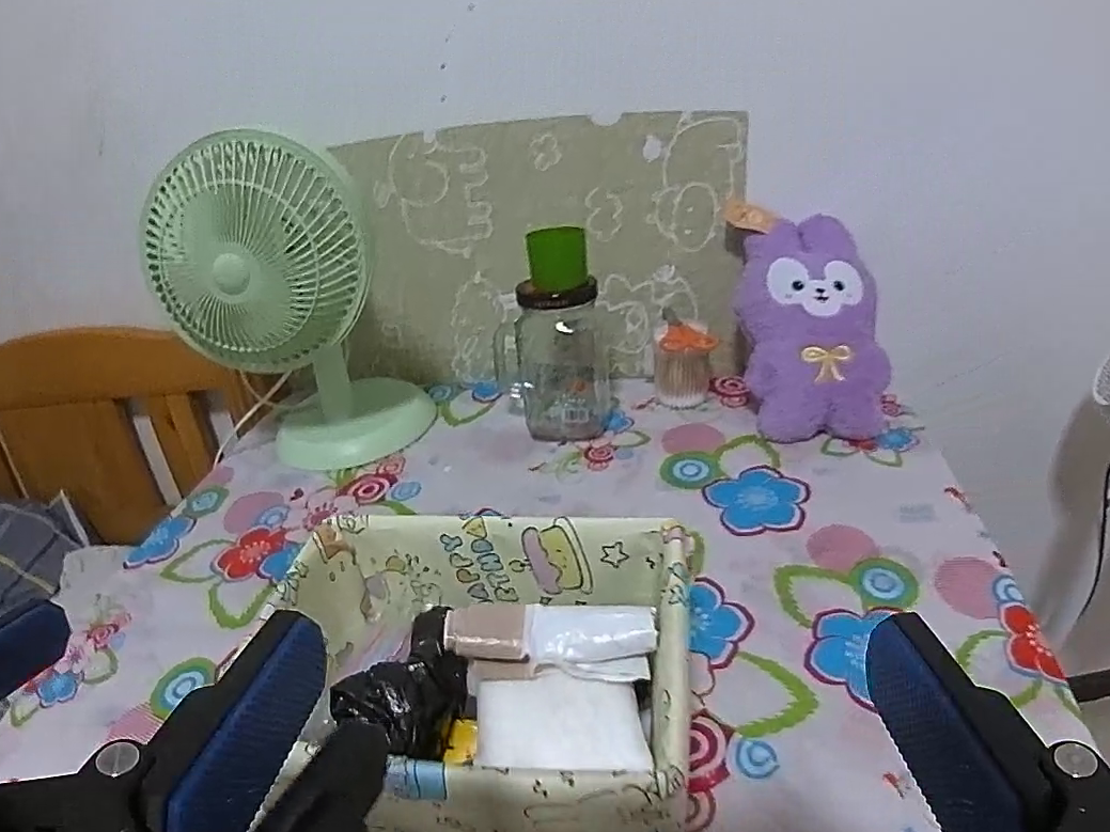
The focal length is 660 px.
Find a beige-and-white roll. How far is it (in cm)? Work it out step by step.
Position in the image: (558, 634)
Edges: (444, 633), (656, 637)
Span in pixels = sqrt((656 - 444)**2 + (637 - 633)**2) = 212 px
Real span ~ 9.1 cm
Distance = focal length * real span / span in pixels = 660 * 9.1 / 212 = 28.3 cm
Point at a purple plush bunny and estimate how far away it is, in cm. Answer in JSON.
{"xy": [814, 330], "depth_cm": 55.8}
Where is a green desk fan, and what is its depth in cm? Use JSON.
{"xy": [259, 277], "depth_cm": 46.0}
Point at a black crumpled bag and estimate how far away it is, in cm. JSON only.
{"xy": [387, 699], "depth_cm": 26.1}
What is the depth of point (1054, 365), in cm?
66.5
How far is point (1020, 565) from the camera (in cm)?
80.7
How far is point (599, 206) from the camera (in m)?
0.644
